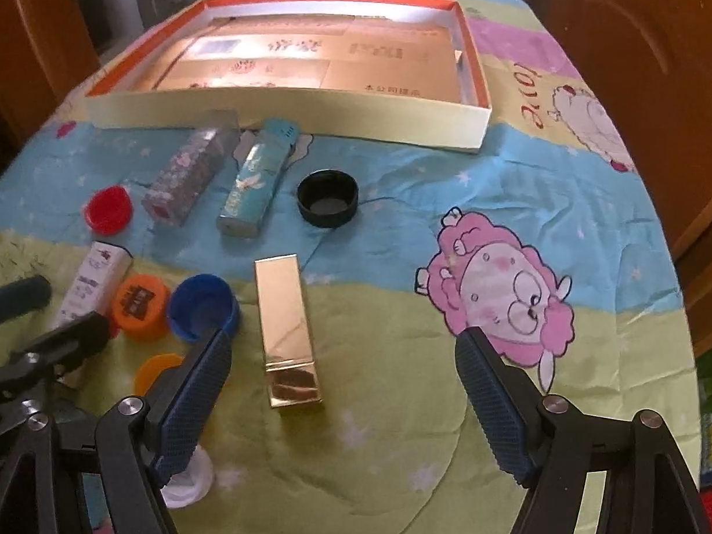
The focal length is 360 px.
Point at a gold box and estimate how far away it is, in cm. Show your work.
Location: (288, 332)
Opposite edges: (261, 335), (309, 328)
Apparent size = √((309 − 261)² + (335 − 328)²) = 49 px
Real size ≈ 1.8 cm
Depth = focal length × real size ÷ apparent size = 360 × 1.8 ÷ 49 = 13.2 cm
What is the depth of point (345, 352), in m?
0.137
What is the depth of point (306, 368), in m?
0.118
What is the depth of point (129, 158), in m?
0.214
